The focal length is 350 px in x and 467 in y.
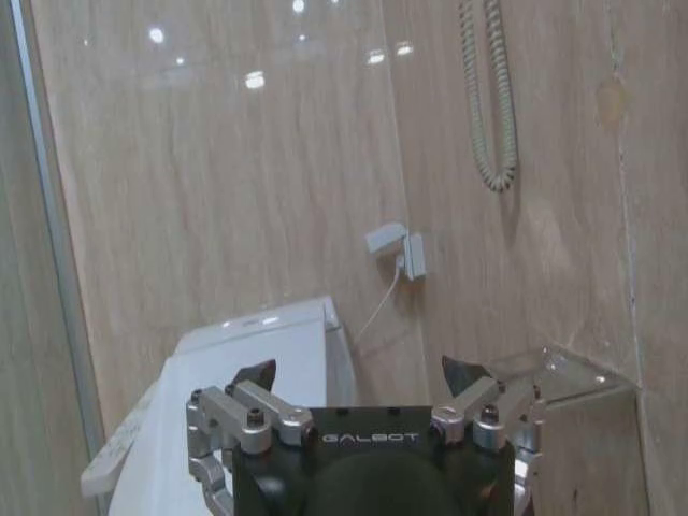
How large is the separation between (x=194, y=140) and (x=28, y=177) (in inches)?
17.91

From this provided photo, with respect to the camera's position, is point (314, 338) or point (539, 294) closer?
point (539, 294)

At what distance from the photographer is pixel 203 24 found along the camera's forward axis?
1075mm

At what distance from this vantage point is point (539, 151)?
0.433 m

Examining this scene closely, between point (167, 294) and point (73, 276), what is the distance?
28.0cm

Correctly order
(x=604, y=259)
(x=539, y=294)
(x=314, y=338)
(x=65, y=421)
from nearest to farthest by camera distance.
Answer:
(x=604, y=259) → (x=539, y=294) → (x=314, y=338) → (x=65, y=421)

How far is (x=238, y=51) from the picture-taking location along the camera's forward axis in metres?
1.084

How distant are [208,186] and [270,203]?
0.196 metres

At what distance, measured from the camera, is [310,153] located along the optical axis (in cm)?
109.9

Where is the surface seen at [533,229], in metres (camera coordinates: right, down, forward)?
(0.249, -0.033, 0.465)

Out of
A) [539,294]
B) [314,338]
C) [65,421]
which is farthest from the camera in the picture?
[65,421]

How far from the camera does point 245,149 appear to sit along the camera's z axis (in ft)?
3.570

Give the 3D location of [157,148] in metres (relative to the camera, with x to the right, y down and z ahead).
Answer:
(-0.588, -0.263, 1.071)

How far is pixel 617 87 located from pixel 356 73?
0.891m

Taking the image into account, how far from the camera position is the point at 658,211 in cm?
28.5

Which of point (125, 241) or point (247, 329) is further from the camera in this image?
point (125, 241)

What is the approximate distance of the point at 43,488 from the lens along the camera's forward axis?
94.4 centimetres

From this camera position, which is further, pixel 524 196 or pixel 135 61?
pixel 135 61

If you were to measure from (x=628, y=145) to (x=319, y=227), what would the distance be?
0.862 metres

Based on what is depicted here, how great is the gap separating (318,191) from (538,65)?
757 mm

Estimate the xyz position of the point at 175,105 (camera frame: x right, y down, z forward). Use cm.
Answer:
(-53.3, -36.3, 107.4)

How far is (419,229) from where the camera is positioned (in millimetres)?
992

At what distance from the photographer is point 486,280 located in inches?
24.85
